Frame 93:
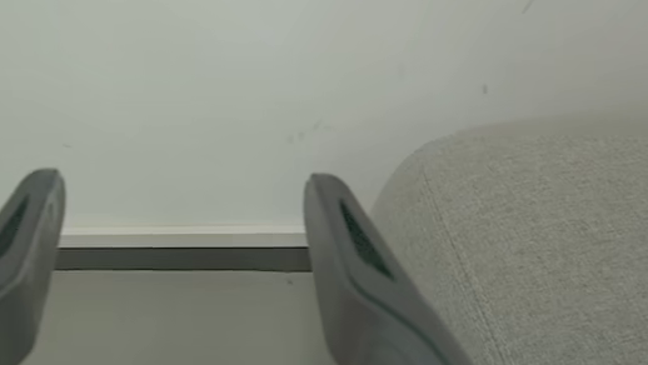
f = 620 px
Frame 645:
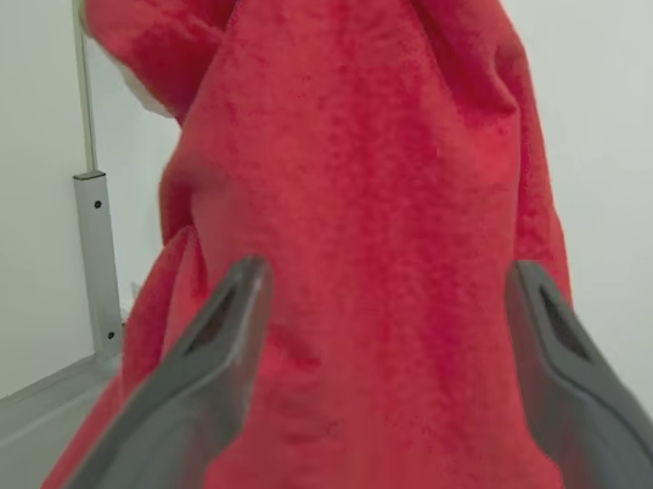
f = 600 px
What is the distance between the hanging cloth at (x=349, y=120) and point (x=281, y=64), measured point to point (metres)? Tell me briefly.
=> The estimated distance from point (x=281, y=64) to the hanging cloth at (x=349, y=120) is 0.019 m.
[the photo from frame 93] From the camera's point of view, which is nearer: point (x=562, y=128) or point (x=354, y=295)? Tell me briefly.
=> Of point (x=562, y=128) and point (x=354, y=295), the shallower in depth is point (x=354, y=295).
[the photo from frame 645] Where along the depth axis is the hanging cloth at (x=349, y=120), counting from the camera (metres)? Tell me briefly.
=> The z-distance from the camera to the hanging cloth at (x=349, y=120) is 0.137 m.
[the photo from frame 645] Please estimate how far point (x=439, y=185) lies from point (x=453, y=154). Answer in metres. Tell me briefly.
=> The direct distance between point (x=439, y=185) and point (x=453, y=154) works out to 0.008 m.
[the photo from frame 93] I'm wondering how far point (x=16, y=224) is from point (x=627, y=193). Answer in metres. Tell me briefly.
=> The straight-line distance between point (x=627, y=193) and point (x=16, y=224) is 0.356 m.
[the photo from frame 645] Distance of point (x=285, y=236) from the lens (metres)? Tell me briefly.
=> Point (x=285, y=236) is at a depth of 0.130 m.
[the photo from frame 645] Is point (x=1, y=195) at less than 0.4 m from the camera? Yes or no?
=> No
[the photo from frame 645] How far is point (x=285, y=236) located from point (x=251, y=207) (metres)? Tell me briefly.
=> Point (x=285, y=236) and point (x=251, y=207) are 0.009 m apart.
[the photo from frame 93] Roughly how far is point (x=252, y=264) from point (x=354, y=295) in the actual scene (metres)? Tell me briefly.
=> Going straight from point (x=252, y=264) to point (x=354, y=295) covers 0.742 m.
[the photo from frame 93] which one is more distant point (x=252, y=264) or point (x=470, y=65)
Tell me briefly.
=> Given point (x=252, y=264) and point (x=470, y=65), the farther one from the lens is point (x=252, y=264).
